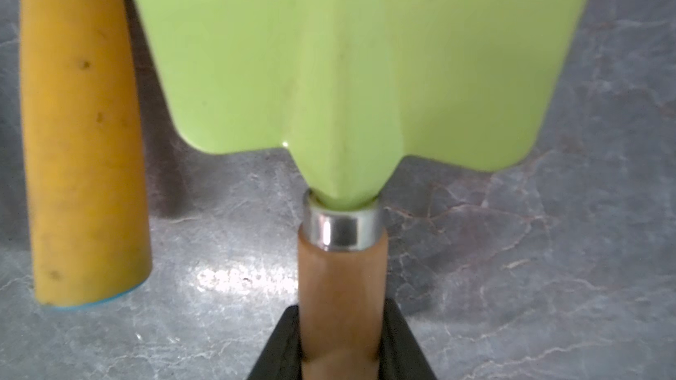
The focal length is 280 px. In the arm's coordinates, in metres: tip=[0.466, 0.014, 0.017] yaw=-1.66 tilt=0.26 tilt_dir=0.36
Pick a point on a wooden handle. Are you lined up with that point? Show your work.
Wooden handle: at (330, 337)
Where the gripper would land: (341, 325)
Error right in the picture ≈ 0.000 m
Error up in the picture ≈ 0.017 m (measured in the arm's xy plane; from this camera angle, the point appears below the landing spot)
Picture right, in the arm's axes = (cos(yaw), sin(yaw)) = (cos(-1.66), sin(-1.66)) = (-0.089, -0.996)
Picture up, in the arm's axes = (-sin(yaw), cos(yaw)) = (0.996, -0.089)
Move = error right · picture right + error up · picture up = 0.000 · (-0.089, -0.996) + 0.017 · (0.996, -0.089) = (0.017, -0.002) m
Goal = tip + move = (0.466, 0.014) + (0.017, -0.002) = (0.483, 0.012) m
Length of the move = √(0.017² + (-0.002)²) = 0.017 m
Lined up (within 0.02 m)? 0.017 < 0.02, so yes
